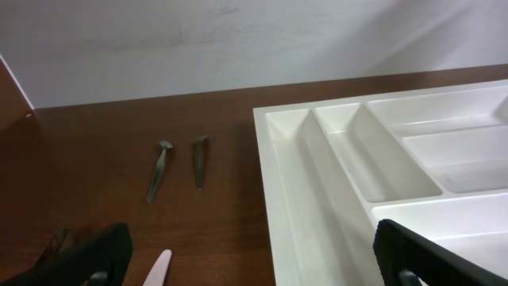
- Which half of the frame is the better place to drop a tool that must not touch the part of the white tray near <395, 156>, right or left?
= left
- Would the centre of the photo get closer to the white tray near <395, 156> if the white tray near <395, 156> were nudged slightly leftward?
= yes
